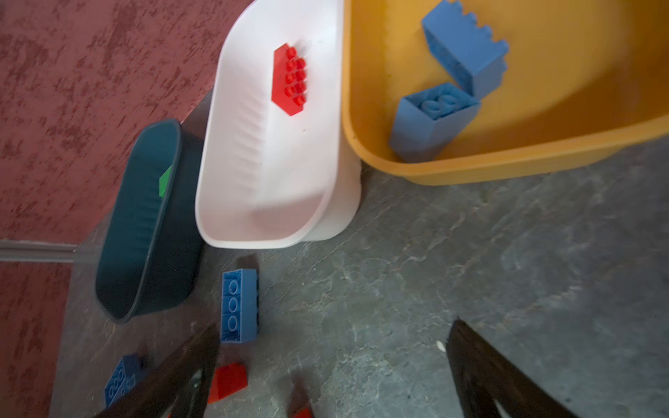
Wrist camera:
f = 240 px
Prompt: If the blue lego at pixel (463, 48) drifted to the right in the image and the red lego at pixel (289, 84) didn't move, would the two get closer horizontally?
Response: No.

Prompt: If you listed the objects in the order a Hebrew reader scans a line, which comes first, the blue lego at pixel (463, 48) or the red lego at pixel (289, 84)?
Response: The blue lego.

